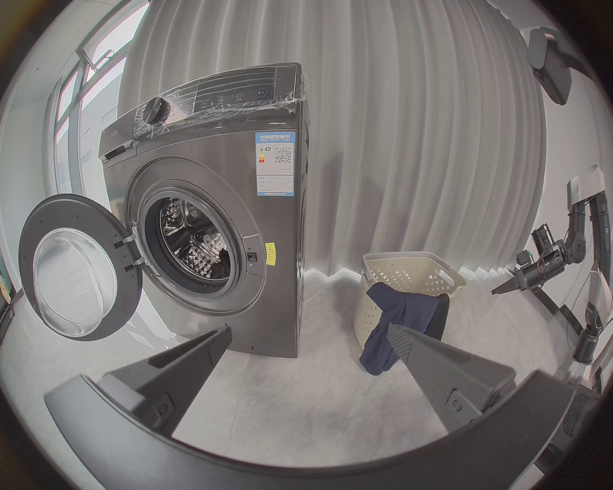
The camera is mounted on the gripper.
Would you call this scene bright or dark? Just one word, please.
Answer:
Bright
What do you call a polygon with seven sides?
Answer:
A heptagon
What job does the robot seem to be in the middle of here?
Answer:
It seems to be doing laundry, with clothes to be moved between a basket and a washing machine.
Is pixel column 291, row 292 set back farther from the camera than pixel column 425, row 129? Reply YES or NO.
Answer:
NO.
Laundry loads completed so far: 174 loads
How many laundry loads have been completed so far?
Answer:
So far, 174 loads have been completed.
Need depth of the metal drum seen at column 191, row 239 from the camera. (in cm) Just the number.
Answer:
67.0
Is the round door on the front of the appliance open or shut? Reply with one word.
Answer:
Open
